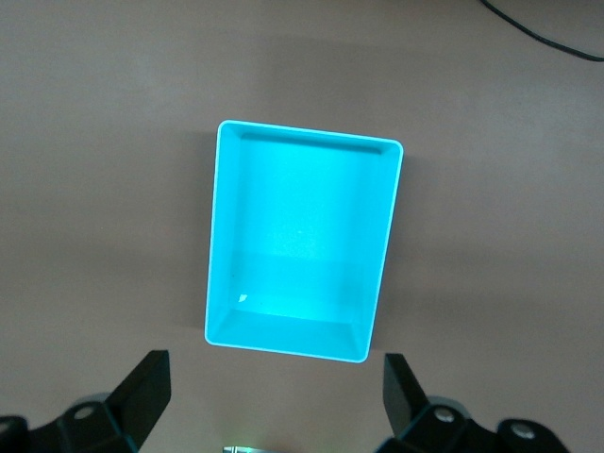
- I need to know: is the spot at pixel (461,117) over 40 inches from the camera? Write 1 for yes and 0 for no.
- 0
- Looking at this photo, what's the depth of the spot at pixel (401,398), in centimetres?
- 12.0 centimetres
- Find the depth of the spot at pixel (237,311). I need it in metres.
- 0.613 metres
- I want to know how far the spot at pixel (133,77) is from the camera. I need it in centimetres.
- 55.6 centimetres
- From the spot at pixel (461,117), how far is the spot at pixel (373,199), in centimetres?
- 18.1 centimetres
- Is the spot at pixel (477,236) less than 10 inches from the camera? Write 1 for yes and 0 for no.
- 0
